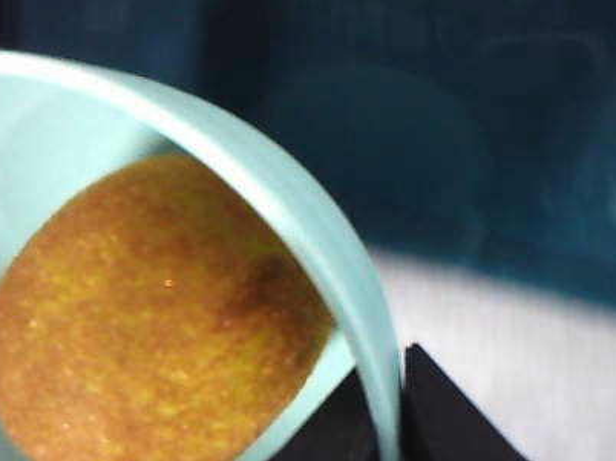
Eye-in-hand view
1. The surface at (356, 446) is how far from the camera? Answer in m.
0.088
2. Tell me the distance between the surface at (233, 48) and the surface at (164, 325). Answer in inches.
4.5
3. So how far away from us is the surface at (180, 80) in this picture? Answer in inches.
8.5
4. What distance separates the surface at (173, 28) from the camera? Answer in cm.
21.3
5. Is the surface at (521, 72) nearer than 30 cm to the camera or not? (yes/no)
Yes.
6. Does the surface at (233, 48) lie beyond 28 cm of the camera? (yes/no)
No.
